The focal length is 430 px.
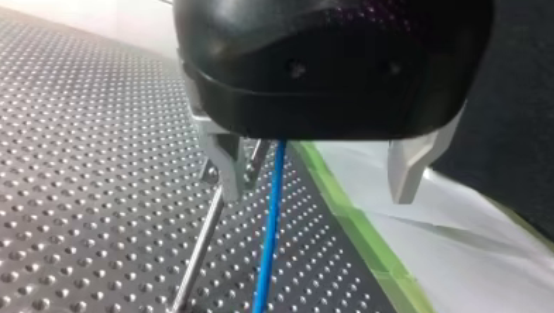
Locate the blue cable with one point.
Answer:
(268, 229)

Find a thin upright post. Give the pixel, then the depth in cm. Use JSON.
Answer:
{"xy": [196, 258], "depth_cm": 26.1}

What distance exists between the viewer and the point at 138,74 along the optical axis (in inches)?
26.72

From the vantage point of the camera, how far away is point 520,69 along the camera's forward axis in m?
0.752

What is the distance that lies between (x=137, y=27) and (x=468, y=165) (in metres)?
0.680

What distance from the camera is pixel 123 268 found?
0.298 meters

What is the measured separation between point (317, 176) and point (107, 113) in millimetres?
273

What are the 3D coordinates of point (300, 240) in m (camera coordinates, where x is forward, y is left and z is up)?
(0.415, -0.023, -0.082)

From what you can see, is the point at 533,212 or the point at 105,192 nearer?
the point at 105,192

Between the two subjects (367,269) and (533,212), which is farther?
(533,212)

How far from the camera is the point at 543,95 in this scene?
0.734m

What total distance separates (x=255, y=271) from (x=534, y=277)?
0.419 meters

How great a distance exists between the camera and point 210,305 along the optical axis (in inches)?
11.70

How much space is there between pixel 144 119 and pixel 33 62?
17.0cm

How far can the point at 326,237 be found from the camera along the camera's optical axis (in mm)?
436

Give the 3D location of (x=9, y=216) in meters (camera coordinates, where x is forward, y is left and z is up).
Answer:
(0.303, 0.188, -0.042)

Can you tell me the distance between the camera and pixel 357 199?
558 mm

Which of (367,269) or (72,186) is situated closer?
(72,186)

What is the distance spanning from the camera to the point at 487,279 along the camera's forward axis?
1.626 ft
